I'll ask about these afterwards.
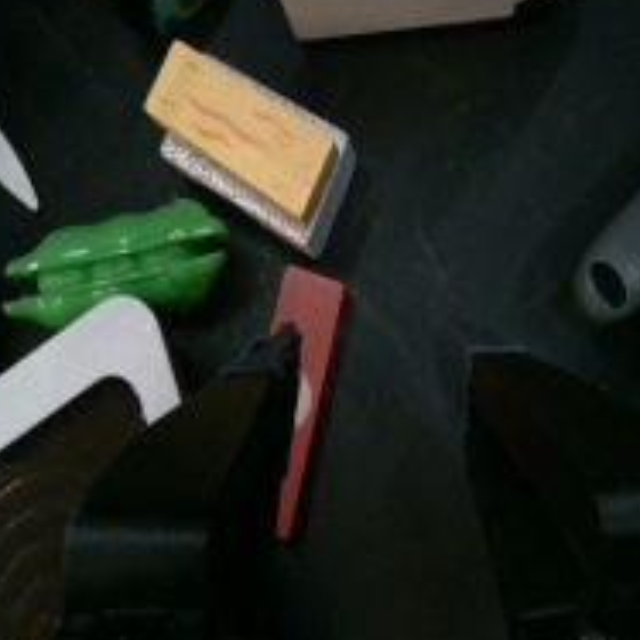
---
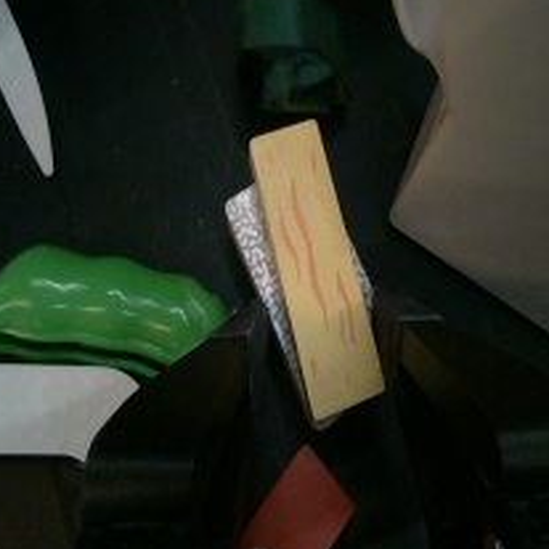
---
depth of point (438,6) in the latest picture 3.7 in
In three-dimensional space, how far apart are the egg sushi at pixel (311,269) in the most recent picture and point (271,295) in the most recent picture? 0.6 in
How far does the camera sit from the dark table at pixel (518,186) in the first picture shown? 7.9 in
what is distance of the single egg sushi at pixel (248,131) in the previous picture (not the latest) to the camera 7.8 in
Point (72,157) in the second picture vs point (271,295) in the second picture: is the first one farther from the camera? Yes
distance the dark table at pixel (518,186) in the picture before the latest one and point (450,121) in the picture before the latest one 1.3 in
